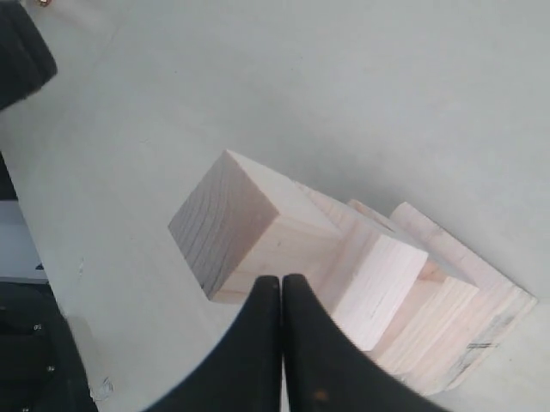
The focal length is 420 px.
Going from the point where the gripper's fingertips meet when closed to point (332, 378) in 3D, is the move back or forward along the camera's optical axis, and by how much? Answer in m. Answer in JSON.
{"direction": "back", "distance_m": 0.051}

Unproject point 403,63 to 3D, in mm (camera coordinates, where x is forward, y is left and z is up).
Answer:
(384, -117, 115)

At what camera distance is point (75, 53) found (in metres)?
0.841

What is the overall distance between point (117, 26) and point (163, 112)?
0.898ft

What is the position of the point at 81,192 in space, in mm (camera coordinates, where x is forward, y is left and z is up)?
(675, 304, -4)

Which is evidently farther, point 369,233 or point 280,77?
point 280,77

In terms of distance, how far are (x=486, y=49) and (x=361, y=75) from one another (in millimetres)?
109

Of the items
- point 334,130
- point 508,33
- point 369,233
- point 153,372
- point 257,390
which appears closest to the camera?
point 257,390

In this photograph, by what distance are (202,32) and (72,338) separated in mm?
451

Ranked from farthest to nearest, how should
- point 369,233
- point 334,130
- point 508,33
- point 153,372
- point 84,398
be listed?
point 84,398
point 153,372
point 334,130
point 508,33
point 369,233

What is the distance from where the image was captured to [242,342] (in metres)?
0.083

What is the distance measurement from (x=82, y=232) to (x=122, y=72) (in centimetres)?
26.7

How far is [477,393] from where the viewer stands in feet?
0.921

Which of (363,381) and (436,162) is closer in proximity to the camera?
(363,381)

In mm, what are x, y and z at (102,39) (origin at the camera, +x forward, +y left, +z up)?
(782, 312, 277)

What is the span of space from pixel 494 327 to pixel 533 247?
0.081 m

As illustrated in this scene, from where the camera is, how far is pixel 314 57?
451 millimetres

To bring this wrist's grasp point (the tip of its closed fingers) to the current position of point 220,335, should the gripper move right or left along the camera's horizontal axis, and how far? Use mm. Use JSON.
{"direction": "left", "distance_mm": 54}

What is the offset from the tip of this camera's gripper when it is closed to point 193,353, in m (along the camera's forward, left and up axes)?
(0.319, 0.084, -0.135)

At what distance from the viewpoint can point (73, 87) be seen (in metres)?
0.802

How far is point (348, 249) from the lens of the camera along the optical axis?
0.154 meters

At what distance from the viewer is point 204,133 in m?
0.530

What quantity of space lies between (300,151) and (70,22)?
725 mm

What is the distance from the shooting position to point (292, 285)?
0.107m

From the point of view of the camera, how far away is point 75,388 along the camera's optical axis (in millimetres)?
511

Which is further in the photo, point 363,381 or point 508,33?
point 508,33

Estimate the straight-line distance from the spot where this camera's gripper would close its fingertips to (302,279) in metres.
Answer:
0.013
